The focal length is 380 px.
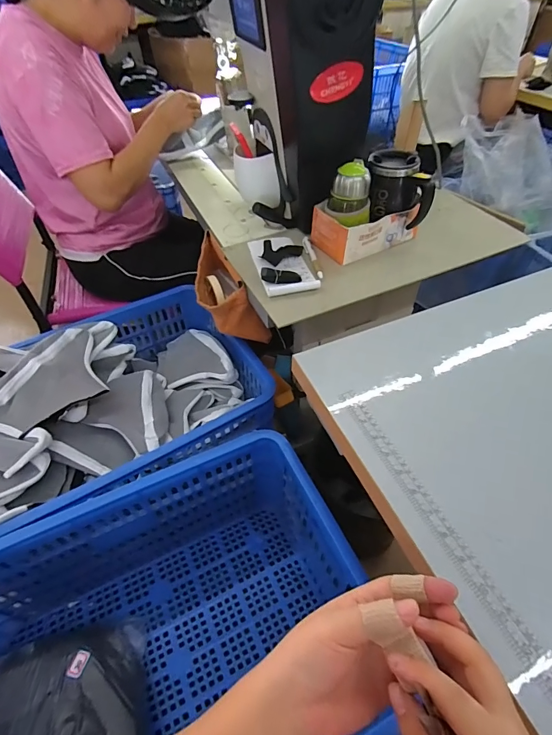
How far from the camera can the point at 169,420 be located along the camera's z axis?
745 millimetres

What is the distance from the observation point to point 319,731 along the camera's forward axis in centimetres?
25.3

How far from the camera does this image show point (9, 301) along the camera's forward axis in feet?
5.711

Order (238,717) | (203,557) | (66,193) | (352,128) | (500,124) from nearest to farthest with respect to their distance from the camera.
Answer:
(238,717) → (352,128) → (203,557) → (66,193) → (500,124)

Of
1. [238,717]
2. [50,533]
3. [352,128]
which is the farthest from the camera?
[352,128]

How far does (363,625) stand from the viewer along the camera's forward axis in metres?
0.255

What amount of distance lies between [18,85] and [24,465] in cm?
69.4

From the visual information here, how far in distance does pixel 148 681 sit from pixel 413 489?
602 mm

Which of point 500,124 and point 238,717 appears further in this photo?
point 500,124

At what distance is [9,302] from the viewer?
1.740 metres

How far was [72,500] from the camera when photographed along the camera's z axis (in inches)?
22.93

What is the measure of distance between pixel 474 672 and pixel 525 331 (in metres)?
0.725

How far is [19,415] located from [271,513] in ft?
1.745

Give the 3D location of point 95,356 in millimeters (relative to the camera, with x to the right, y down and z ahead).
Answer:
(-393, -25, 827)

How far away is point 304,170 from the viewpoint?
0.649m

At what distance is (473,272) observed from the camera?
1112mm

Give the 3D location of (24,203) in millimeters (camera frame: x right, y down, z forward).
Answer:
(-701, -456, 1056)

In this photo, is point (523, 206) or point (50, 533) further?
point (523, 206)

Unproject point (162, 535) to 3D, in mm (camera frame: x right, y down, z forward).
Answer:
(-216, 320, 720)

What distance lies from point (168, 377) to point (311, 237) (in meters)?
0.466

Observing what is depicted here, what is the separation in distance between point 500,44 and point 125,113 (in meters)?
1.159

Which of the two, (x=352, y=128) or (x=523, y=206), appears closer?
(x=352, y=128)

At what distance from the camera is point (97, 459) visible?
2.311 feet
